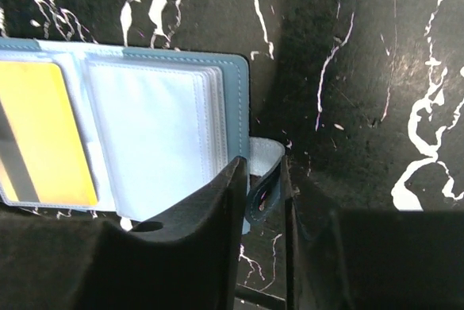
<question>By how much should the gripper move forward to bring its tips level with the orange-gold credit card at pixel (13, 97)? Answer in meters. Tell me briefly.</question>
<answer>About 0.038 m.</answer>
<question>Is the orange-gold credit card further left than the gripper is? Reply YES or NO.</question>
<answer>YES</answer>
